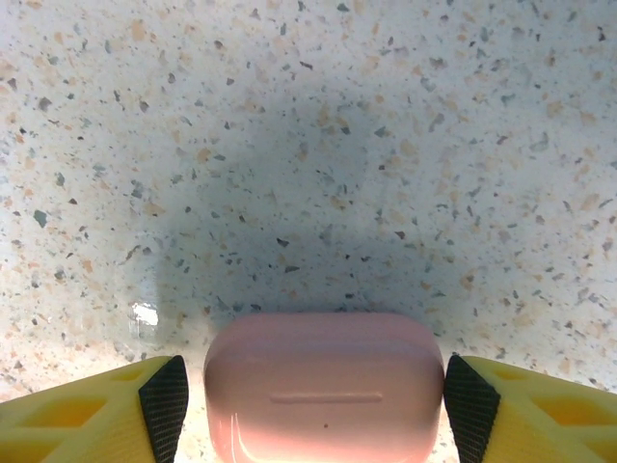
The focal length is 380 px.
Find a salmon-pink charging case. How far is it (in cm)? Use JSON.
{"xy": [315, 388], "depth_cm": 8.6}
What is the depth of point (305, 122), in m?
0.09
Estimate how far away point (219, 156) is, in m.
0.09
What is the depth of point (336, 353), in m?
0.09
